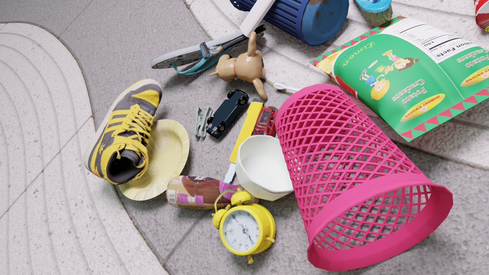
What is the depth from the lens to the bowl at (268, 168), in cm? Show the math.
Edge pixels: (265, 135), (265, 200)
Real span across the view ≈ 10.9 cm
Span in the image = 200 - 135 = 65 px
Focal length ≈ 350 px
Distance = focal length * real span / span in the image = 350 * 10.9 / 65 = 58.7 cm
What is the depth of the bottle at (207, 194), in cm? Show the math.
Edge pixels: (167, 186), (236, 191)
Real span across the view ≈ 12.5 cm
Span in the image = sqrt((236 - 167)^2 + (191 - 186)^2) = 69 px
Distance = focal length * real span / span in the image = 350 * 12.5 / 69 = 63.4 cm
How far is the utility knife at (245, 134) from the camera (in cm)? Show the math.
Edge pixels: (258, 98), (225, 182)
Real span across the view ≈ 17.6 cm
Span in the image = sqrt((258 - 225)^2 + (182 - 98)^2) = 90 px
Distance = focal length * real span / span in the image = 350 * 17.6 / 90 = 68.4 cm
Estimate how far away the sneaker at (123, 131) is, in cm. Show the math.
Edge pixels: (154, 79), (106, 180)
Real span across the view ≈ 23.0 cm
Span in the image = sqrt((154 - 106)^2 + (180 - 79)^2) = 112 px
Distance = focal length * real span / span in the image = 350 * 23.0 / 112 = 71.9 cm
